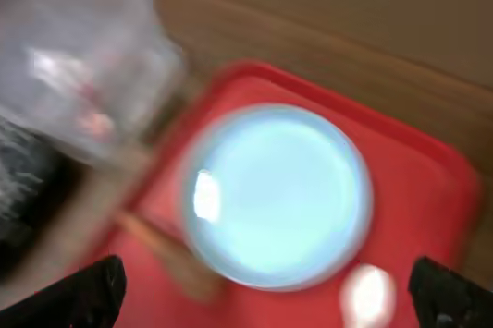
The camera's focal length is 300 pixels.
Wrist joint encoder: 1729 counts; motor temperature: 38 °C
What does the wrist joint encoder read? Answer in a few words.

1729 counts

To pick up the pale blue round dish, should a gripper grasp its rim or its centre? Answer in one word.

Rim

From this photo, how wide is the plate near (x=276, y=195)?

19.1 centimeters

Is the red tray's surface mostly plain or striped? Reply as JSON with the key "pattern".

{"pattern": "plain"}

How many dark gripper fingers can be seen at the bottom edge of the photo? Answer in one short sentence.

There are two gripper fingers in view.

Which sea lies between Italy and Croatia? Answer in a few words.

The Adriatic Sea

